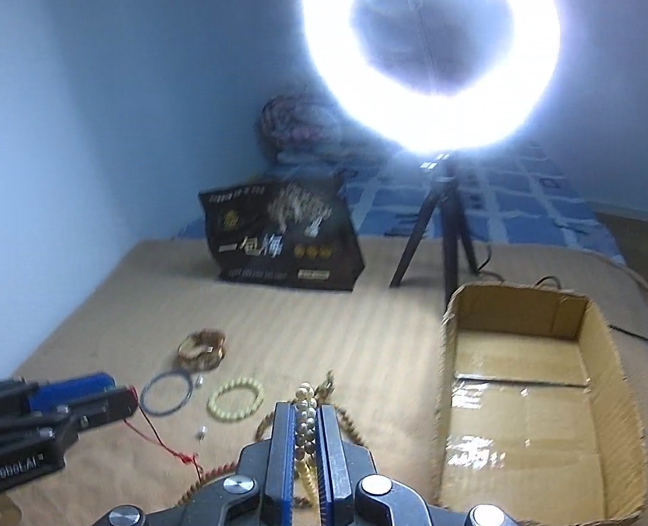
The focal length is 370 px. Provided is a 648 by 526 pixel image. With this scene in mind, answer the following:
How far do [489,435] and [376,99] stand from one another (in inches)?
14.08

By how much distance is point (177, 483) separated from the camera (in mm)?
279

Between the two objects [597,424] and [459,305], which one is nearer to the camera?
[597,424]

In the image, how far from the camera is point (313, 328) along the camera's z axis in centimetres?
45.7

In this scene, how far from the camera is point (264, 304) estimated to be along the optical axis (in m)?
0.522

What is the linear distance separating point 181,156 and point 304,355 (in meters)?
0.720

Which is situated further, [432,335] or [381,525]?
[432,335]

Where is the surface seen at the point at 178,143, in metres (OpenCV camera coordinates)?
(-0.375, -0.329, 0.885)

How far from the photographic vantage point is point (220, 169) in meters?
1.059

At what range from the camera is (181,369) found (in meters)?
0.421

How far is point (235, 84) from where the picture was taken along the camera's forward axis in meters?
1.100

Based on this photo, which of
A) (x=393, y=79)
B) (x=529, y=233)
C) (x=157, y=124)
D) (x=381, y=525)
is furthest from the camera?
(x=157, y=124)

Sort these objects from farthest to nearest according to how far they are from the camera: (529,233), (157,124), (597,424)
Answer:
1. (157,124)
2. (529,233)
3. (597,424)

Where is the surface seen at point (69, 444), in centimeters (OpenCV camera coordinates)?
(-11.7, 8.0, 12.3)

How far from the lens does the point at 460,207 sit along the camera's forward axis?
0.426m

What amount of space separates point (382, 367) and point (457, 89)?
310 millimetres

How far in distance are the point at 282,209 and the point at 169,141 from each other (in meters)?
0.531

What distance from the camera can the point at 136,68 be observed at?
716 mm

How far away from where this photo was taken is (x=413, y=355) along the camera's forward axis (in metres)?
0.391

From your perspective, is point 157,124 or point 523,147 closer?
point 157,124

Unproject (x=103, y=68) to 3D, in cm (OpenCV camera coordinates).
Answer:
(-47.0, -45.9, 62.7)

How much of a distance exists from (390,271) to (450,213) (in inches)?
6.50

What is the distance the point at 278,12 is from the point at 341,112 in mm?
696
